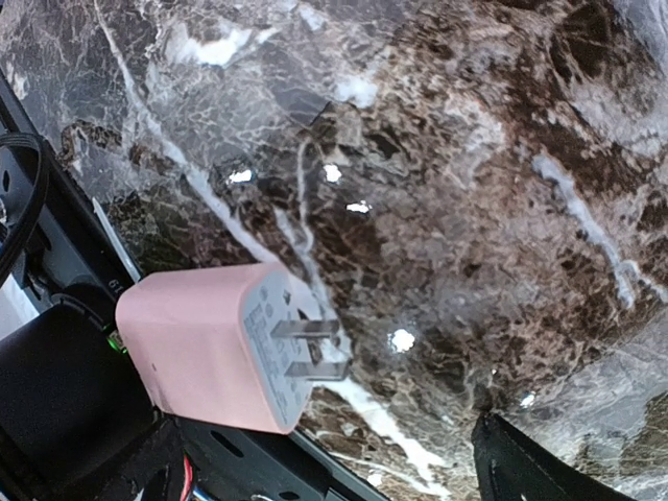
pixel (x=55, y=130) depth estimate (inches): 4
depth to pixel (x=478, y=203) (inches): 3
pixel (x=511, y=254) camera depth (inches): 3
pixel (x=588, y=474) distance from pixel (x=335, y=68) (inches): 6
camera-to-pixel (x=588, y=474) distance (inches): 3
